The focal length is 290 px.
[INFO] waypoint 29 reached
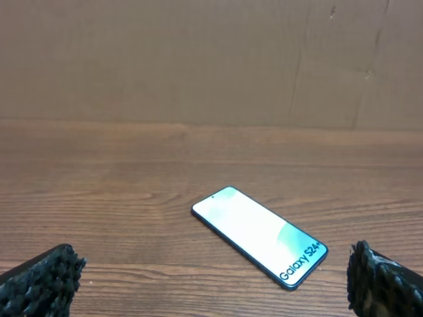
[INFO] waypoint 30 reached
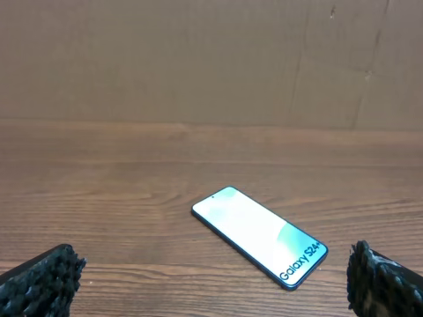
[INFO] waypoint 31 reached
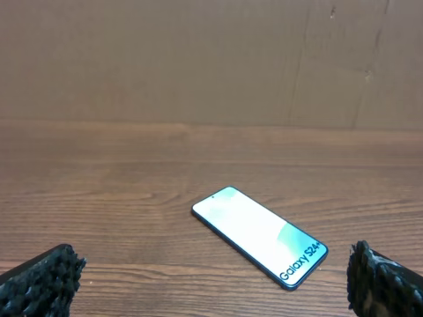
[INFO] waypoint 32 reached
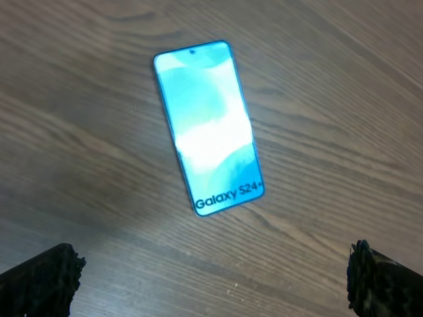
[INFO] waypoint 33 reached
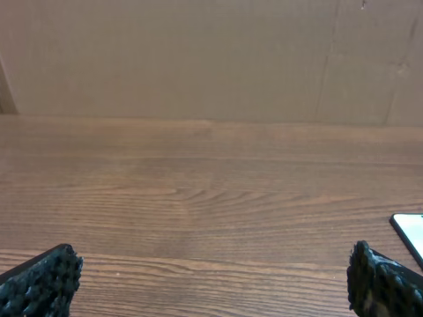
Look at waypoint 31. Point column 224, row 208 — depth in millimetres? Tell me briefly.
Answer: About 366 mm.
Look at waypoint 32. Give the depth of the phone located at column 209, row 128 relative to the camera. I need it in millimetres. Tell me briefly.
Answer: I'd say 271 mm.
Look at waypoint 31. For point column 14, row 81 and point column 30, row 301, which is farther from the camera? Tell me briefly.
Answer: Probably point column 14, row 81.
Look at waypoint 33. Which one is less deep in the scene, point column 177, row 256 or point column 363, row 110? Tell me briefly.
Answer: point column 177, row 256
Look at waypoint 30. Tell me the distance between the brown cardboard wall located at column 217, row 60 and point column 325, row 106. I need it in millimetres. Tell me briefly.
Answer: Approximately 251 mm.
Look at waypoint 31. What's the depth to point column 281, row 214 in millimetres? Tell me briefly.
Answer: 373 mm from the camera.
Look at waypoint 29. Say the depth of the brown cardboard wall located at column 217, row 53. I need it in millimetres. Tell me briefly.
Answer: 560 mm.
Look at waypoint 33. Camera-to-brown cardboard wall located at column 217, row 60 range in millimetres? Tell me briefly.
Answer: About 567 mm from the camera.
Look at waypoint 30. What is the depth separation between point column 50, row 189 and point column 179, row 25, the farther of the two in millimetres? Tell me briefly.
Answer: Just about 131 mm.
